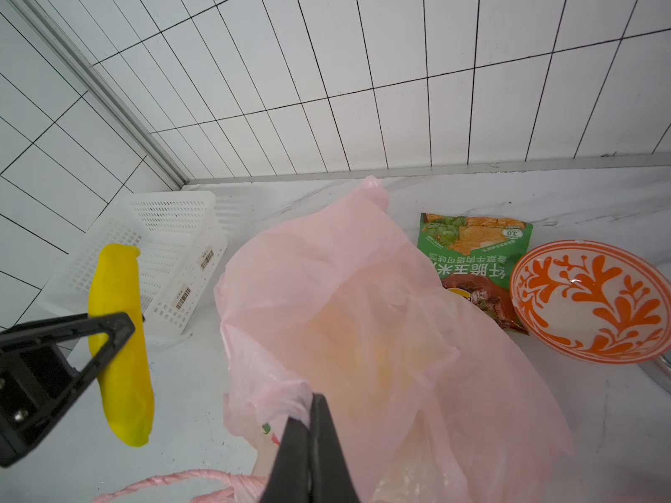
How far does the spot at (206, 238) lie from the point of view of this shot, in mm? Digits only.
475

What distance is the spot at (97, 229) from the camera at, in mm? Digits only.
572

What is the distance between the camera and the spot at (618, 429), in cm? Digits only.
27.1

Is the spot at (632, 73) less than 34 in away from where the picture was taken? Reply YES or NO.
YES.

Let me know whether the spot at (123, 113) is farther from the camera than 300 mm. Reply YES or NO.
YES.

